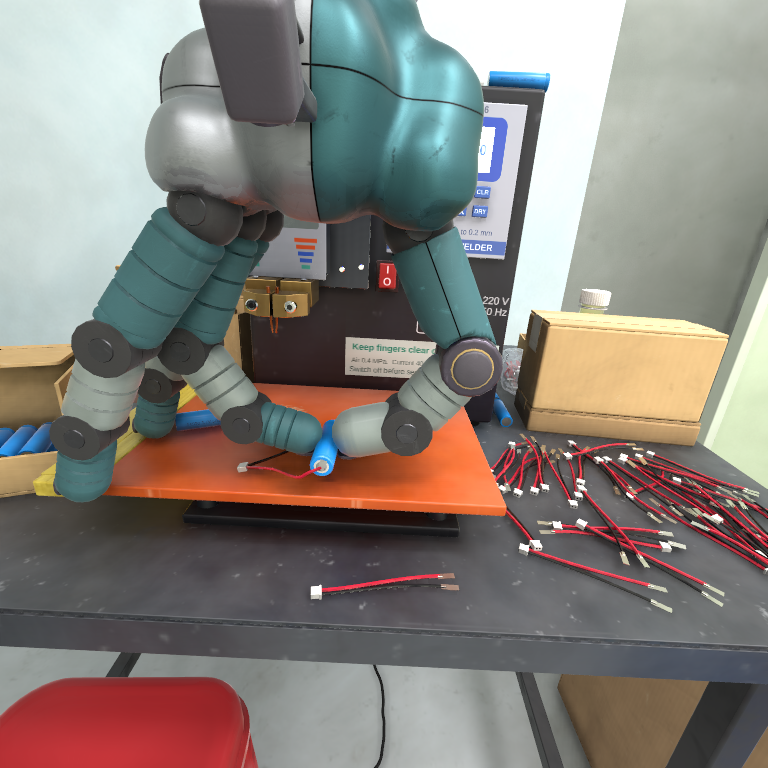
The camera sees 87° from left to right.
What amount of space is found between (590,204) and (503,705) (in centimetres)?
214.8

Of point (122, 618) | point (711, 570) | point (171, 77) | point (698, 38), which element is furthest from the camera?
point (698, 38)

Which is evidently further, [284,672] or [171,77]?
[284,672]

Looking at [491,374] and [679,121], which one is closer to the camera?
[491,374]

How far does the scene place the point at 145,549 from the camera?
0.257 m

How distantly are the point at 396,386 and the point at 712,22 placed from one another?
100.48 inches

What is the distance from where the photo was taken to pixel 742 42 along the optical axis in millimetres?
1809

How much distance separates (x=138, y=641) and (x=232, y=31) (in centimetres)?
27.3

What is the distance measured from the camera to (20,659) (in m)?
0.909

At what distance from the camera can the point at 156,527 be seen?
0.275 meters

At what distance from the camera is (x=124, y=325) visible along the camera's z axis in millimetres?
182

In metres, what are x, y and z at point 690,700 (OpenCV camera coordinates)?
(0.425, 0.439, 0.558)

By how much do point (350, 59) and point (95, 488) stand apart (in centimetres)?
24.1

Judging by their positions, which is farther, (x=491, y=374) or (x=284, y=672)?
(x=284, y=672)

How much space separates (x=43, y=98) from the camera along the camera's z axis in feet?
3.444

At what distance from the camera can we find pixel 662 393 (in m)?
0.413

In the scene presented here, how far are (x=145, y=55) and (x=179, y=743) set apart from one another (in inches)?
54.85

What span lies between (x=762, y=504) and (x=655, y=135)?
228.7 cm

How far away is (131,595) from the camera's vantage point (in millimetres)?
225

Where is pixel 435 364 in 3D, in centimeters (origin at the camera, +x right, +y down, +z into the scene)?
(3.0, -1.1, 23.1)

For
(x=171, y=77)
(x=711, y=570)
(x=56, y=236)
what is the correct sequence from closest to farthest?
(x=171, y=77), (x=711, y=570), (x=56, y=236)

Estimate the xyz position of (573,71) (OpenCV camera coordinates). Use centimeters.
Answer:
(47.8, -78.8, 101.6)

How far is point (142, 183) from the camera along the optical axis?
1118 millimetres
